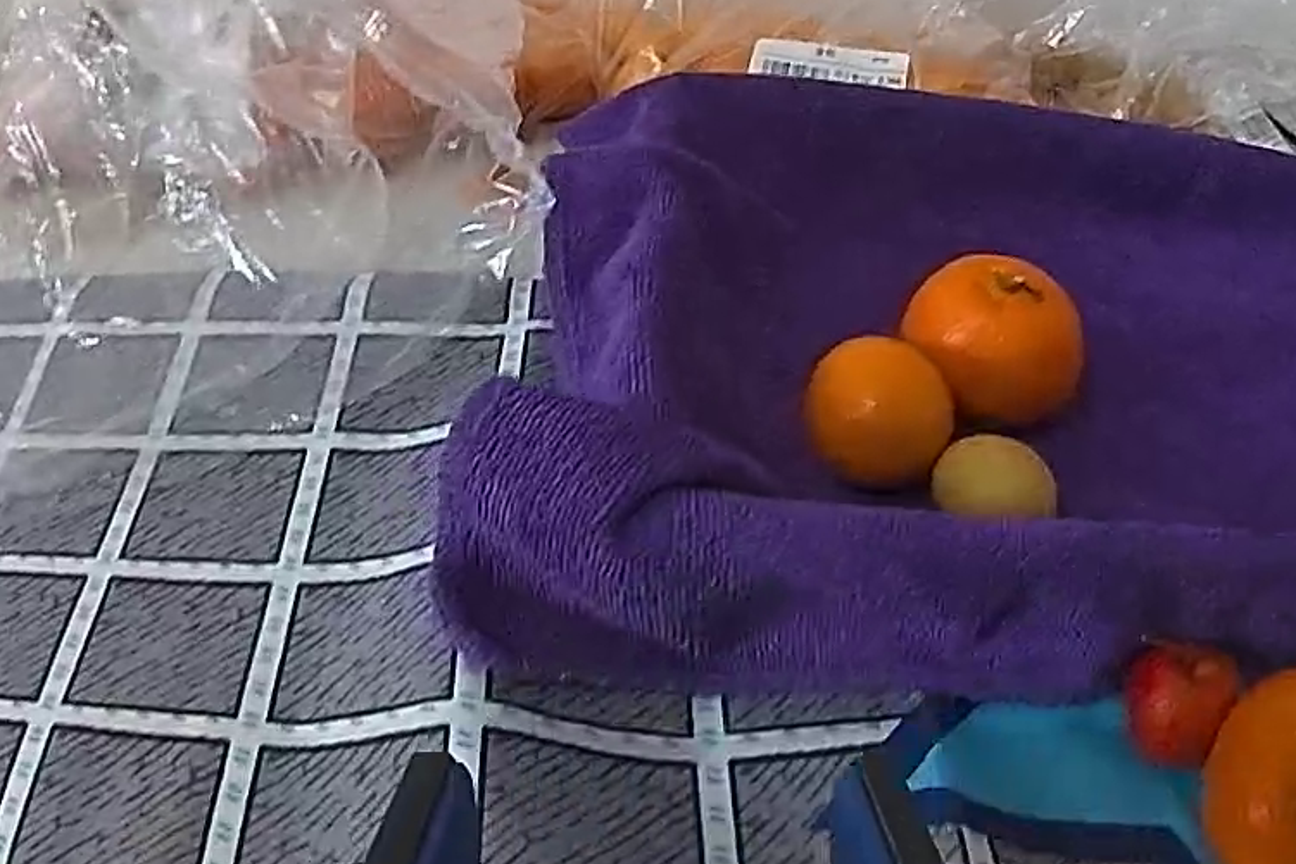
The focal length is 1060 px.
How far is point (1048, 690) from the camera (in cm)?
18.5
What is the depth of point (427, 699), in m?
0.18
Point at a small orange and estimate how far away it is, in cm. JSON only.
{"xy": [875, 411], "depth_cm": 20.9}
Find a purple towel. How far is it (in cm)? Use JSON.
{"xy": [1288, 464], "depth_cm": 23.8}
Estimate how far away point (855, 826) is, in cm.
10.7
